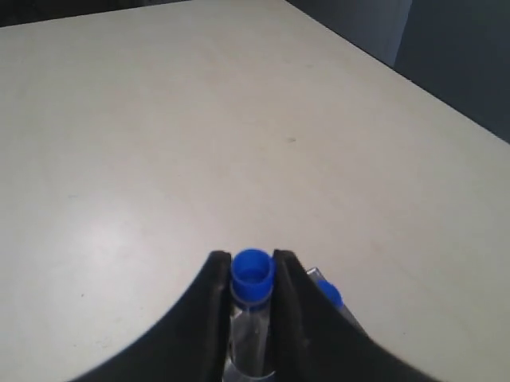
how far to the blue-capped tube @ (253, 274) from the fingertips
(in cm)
1.4 cm
